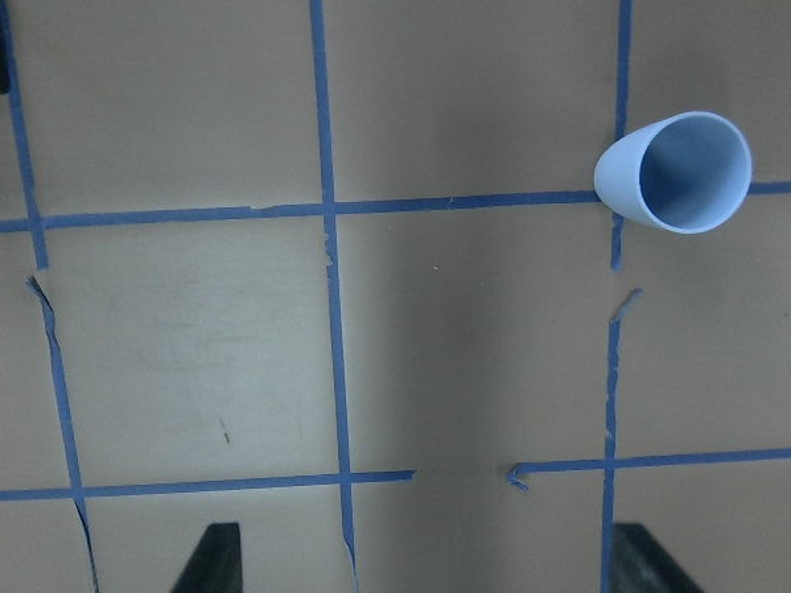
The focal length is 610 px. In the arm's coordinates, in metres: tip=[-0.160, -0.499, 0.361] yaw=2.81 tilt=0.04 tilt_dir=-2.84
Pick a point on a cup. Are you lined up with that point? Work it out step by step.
Cup: at (676, 177)
Spot straight below the gripper: (377, 347)
Offset right in the picture ≈ 0.237 m
Offset up in the picture ≈ 0.135 m
Picture right, in the arm's axes = (cos(yaw), sin(yaw)) = (cos(2.81), sin(2.81)) = (-0.946, 0.326)
Picture up, in the arm's axes = (-sin(yaw), cos(yaw)) = (-0.326, -0.946)
Move = offset right × picture right + offset up × picture up = 0.237 × (-0.946, 0.326) + 0.135 × (-0.326, -0.946) = (-0.268, -0.050) m
Goal = tip + move = (-0.160, -0.499) + (-0.268, -0.050) = (-0.428, -0.549) m
Distance to move = √((-0.268)² + (-0.050)²) = 0.273 m
Lined up (within 0.02 m)? 0.273 ≥ 0.02, so no
